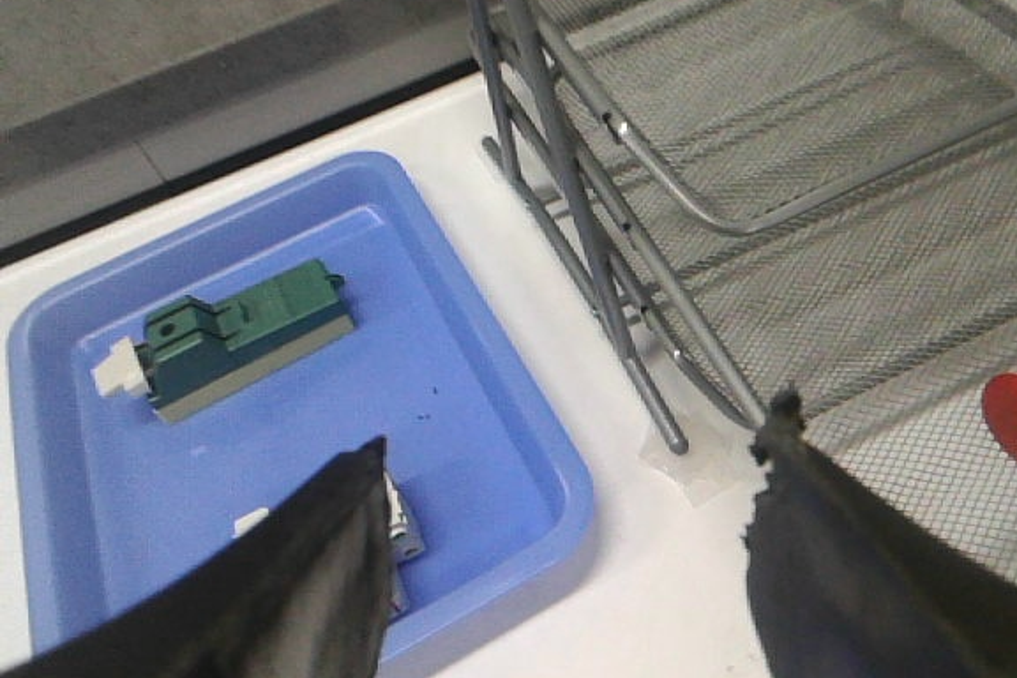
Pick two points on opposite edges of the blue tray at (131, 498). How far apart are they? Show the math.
True size ≈ 26.1 cm
Edge pixels: (24, 564), (507, 343)
Apparent size = √((507 − 24)² + (564 − 343)²) = 531 px
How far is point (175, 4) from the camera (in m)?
0.614
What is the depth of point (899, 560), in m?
0.080
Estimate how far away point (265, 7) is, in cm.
59.2
